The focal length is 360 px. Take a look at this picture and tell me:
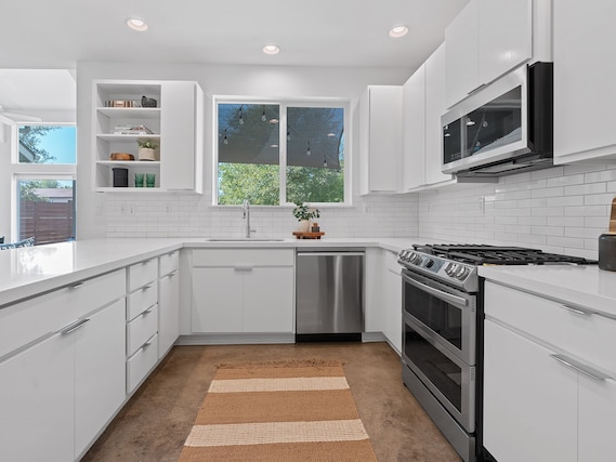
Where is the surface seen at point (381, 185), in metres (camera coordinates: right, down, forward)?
(0.71, -0.44, 3.50)

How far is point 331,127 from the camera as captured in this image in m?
3.96

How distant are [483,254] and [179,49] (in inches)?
125

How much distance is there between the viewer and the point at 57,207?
6.13 m

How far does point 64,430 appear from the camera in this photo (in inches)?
51.2

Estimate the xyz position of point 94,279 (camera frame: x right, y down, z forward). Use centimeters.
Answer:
(-95, 22, 154)

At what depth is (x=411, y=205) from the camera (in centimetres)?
385

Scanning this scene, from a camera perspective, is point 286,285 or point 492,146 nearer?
point 492,146

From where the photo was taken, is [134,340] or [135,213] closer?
[134,340]

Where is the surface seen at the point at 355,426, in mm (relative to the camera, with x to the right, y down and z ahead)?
(253, 1050, 1923)

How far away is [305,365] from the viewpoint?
271 cm

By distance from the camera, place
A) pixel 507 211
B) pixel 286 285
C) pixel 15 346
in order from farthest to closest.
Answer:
pixel 286 285, pixel 507 211, pixel 15 346

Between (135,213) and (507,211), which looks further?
(135,213)

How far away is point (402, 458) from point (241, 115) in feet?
11.2

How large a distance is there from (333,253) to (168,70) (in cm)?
254

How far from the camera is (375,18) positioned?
9.42ft

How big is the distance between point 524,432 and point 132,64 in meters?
4.22

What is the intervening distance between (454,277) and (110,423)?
1966 millimetres

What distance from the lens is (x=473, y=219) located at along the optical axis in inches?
112

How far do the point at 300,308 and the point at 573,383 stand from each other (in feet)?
7.30

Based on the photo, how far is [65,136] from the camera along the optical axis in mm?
6134

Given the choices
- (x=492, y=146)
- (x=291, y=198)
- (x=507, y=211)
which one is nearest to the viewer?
(x=492, y=146)

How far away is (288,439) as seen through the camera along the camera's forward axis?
1.80 metres
